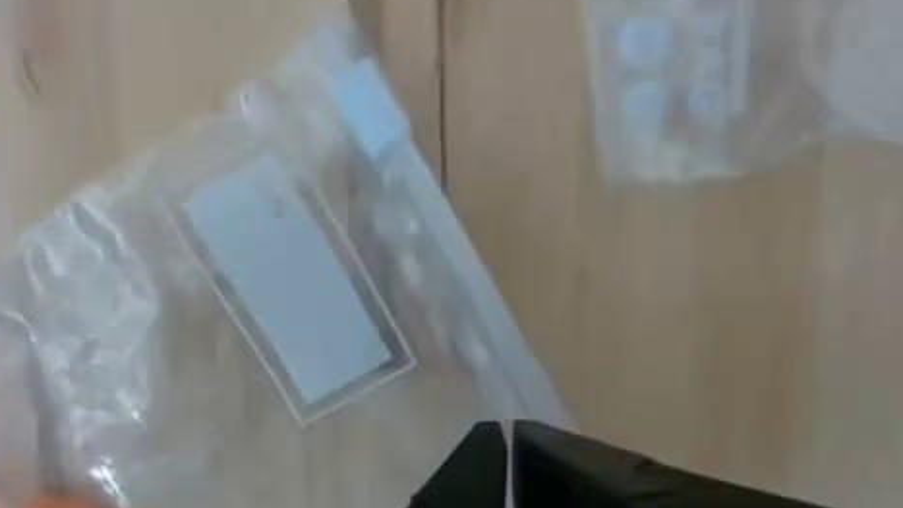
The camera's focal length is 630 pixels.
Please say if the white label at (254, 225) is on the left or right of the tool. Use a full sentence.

Horizontally, the white label at (254, 225) is offset from the gripper to the left.

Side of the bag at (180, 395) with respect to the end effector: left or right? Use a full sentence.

In the photo, the bag at (180, 395) is found to the left of the gripper.

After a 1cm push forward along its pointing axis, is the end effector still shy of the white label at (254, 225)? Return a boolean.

true

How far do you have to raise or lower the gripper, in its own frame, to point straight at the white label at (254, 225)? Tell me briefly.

You'd move 3.3cm up.

